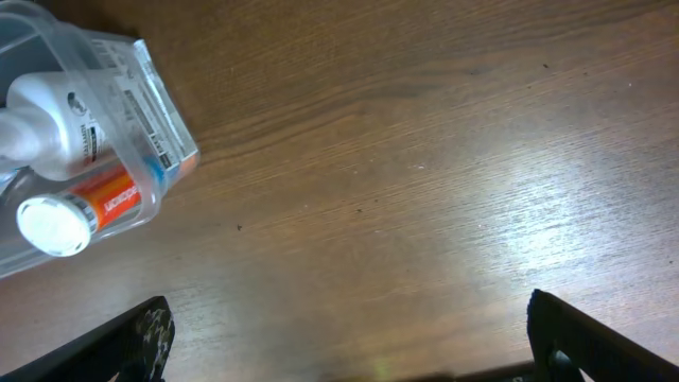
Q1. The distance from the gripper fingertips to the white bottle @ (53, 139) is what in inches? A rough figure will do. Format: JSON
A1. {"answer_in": 8}

